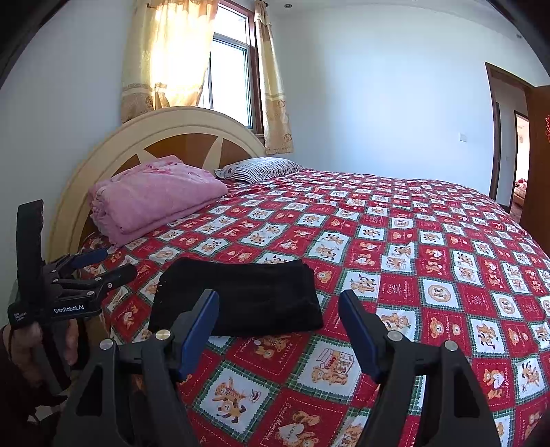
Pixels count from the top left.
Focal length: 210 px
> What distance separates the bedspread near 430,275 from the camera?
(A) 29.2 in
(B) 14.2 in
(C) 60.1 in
B
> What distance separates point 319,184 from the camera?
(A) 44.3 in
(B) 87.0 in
A
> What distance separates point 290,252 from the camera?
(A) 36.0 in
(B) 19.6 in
B
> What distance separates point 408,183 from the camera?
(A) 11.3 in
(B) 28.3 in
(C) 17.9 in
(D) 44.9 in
D
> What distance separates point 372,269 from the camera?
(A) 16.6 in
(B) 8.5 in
A
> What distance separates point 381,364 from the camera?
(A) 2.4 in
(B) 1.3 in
A
